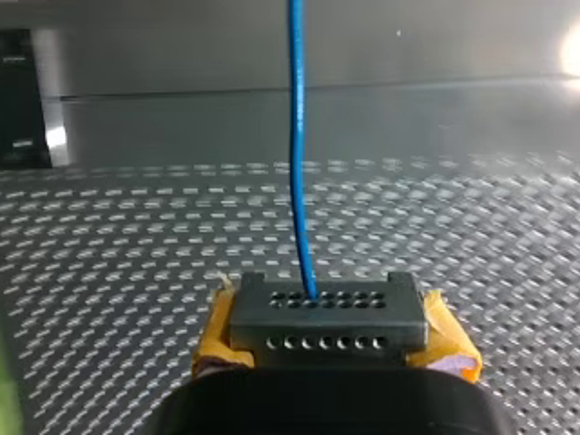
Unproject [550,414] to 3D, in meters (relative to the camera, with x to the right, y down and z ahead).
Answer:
(0.216, 0.164, 0.441)

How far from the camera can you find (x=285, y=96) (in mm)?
391

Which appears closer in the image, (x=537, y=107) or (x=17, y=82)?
(x=537, y=107)

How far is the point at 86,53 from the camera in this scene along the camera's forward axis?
0.401 meters

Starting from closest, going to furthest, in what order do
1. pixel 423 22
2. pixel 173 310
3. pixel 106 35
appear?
pixel 423 22 < pixel 106 35 < pixel 173 310

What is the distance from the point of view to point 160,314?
456 mm

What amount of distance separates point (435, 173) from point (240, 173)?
14.4 cm

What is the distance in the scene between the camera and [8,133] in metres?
0.422

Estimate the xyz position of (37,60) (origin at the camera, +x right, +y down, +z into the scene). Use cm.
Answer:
(-17.9, -11.1, 40.2)

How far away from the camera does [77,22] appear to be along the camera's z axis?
39.5 cm

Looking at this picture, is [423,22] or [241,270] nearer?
[423,22]

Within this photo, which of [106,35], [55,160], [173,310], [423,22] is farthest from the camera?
[173,310]

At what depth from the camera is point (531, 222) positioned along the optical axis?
1.294 ft

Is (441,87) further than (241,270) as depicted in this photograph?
No

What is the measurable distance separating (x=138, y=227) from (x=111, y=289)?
6.1 centimetres

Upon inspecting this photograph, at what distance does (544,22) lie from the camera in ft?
1.162

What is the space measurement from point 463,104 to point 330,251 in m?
0.144

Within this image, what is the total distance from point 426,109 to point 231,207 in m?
0.161

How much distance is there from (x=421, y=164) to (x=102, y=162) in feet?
0.783

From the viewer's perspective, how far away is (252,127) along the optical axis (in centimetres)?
40.0

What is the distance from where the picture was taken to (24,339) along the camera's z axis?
0.479 m

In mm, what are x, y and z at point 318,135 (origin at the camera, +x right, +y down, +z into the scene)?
(20, -60, 396)

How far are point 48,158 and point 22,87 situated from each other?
0.053 meters
